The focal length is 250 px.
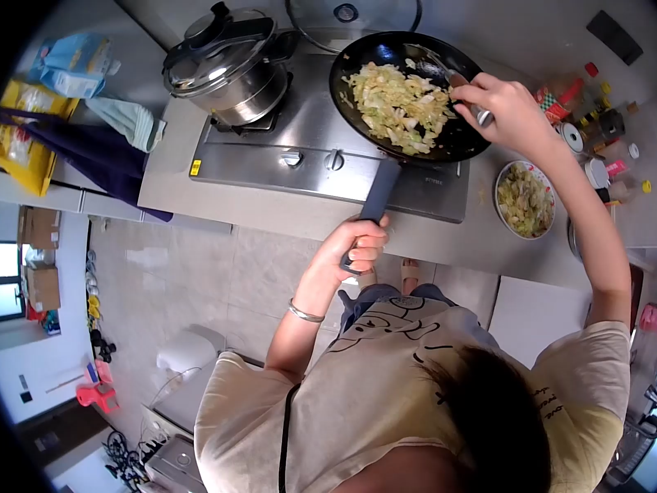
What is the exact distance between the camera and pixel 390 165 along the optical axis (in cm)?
35.8

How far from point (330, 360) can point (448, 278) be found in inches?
51.71

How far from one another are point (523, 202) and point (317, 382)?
55.3 centimetres

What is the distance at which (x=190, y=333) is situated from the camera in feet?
5.096

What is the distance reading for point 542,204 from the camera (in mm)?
437

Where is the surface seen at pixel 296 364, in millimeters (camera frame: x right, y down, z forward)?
(-54, 182, 358)

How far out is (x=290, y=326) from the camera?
0.360m

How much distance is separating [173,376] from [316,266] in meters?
1.319

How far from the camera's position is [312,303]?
1.140 feet

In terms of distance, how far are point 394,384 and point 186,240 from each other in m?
1.776

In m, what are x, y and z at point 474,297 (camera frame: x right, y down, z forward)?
(0.916, 0.327, 1.373)

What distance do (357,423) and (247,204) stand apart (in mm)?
525

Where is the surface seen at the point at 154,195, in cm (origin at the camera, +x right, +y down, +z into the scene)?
(-58.5, -16.6, 67.7)

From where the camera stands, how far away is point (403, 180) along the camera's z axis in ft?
1.656

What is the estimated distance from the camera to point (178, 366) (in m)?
1.150

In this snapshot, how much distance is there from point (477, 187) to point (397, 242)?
236 mm

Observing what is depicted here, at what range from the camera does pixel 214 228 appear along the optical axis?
1.549 metres

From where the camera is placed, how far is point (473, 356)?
0.206 m
